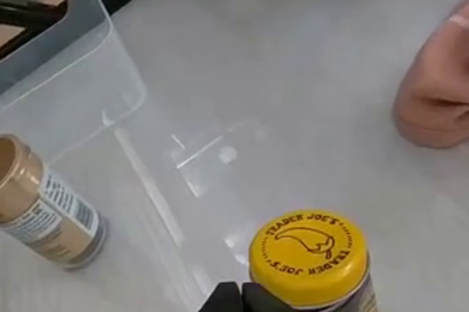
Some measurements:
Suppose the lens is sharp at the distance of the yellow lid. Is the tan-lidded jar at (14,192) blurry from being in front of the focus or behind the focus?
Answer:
behind the focus
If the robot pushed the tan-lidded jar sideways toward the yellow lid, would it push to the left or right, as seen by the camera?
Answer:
right
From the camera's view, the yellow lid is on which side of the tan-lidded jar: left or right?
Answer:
right
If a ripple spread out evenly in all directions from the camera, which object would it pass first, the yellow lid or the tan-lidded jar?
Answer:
the yellow lid
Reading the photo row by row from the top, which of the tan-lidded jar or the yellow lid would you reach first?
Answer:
the tan-lidded jar
